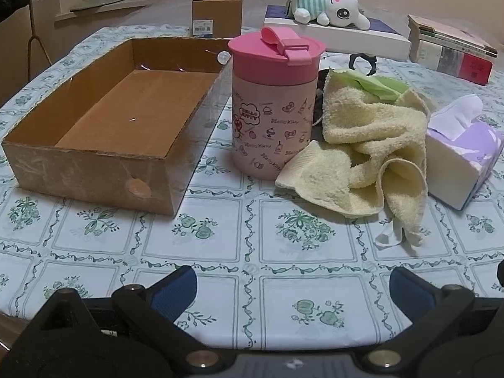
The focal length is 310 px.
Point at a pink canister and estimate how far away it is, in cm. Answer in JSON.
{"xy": [275, 64], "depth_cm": 24.2}
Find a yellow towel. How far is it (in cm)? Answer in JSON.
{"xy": [370, 173], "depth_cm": 29.2}
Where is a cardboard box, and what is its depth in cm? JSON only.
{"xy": [215, 11], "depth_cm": 62.6}
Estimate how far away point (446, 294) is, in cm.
9.0
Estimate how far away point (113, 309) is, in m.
0.081
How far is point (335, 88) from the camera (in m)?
0.315
